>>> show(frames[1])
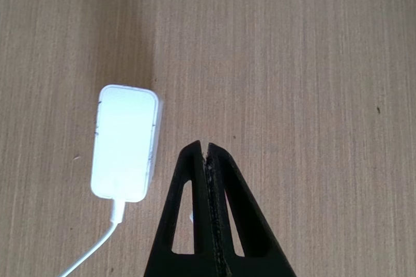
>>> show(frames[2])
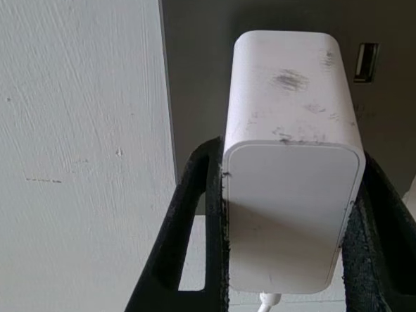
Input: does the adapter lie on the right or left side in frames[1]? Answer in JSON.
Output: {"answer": "left"}
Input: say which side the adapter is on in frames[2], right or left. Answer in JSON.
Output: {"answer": "right"}
